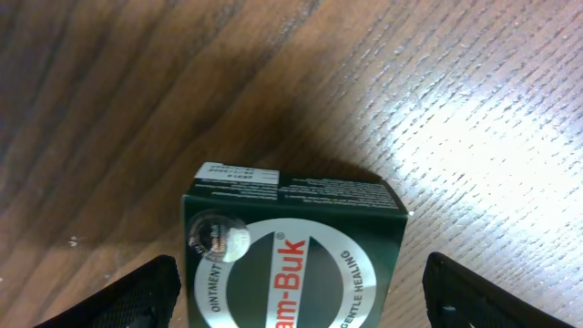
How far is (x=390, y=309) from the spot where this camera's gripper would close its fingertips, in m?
0.062

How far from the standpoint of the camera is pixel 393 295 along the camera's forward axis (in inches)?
4.92

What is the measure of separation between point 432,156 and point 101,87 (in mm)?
110

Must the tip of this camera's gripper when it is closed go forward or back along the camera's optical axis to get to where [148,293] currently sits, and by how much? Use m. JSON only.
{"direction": "back", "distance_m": 0.019}

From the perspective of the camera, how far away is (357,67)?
90 millimetres

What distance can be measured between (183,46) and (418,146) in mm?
81

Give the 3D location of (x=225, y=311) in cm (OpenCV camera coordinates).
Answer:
(-2.1, 4.6, 9.3)

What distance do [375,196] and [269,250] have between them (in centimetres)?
3.6

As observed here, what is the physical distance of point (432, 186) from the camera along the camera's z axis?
10.6 centimetres

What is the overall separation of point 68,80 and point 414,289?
0.147 metres

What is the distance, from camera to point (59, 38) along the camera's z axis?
85 millimetres

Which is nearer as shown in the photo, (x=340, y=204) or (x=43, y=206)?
(x=340, y=204)

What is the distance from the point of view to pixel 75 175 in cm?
10.1

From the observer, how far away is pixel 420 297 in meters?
0.126

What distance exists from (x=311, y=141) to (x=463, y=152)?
0.174ft

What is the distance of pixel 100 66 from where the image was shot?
88 mm

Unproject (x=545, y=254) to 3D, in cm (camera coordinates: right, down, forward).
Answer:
(10.2, 3.7, 11.9)

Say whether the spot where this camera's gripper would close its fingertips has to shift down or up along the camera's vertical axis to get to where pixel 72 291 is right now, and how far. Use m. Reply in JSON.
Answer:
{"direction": "down", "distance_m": 0.018}

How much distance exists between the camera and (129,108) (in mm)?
93

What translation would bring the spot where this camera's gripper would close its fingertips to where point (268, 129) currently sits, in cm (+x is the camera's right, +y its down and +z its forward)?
(-0.7, -4.5, 0.2)

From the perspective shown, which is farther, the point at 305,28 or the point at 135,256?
the point at 135,256

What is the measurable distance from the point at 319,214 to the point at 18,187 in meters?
0.105

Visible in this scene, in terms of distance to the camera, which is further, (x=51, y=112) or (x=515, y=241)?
(x=515, y=241)

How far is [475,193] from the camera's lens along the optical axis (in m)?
0.108

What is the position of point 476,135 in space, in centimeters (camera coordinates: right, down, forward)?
(6.2, -1.0, 9.9)
